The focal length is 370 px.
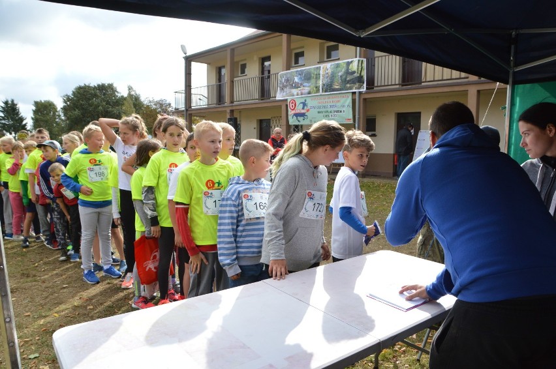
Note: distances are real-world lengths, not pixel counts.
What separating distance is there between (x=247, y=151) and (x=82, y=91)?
54316 mm

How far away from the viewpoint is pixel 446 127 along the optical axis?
1.60 meters

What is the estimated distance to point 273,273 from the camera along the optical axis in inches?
80.9

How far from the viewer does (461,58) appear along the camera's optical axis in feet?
11.1

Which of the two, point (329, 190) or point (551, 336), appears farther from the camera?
point (329, 190)

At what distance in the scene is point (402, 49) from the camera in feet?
10.1

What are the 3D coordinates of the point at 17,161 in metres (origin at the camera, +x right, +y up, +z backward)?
(-4.85, 0.43, -6.82)

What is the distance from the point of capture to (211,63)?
22.7m

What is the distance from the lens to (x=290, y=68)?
1645 cm

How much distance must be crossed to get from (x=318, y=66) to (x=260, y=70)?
5956mm

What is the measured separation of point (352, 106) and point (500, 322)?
13.7m

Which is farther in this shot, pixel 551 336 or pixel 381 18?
pixel 381 18

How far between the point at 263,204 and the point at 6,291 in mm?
1461

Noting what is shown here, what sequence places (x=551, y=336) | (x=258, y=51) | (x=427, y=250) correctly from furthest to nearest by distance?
1. (x=258, y=51)
2. (x=427, y=250)
3. (x=551, y=336)

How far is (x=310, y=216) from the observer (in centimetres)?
229

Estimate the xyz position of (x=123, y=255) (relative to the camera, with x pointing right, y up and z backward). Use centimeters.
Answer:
(-213, -98, -506)

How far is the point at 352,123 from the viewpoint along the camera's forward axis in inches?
592

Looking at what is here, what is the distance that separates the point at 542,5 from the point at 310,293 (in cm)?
257

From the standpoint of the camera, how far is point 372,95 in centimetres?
1378

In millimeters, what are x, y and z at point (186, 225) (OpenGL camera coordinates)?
(-709, -320, -2830)

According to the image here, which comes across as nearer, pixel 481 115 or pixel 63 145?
pixel 63 145

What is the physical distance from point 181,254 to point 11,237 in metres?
5.71

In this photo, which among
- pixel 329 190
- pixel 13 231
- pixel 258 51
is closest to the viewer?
pixel 13 231
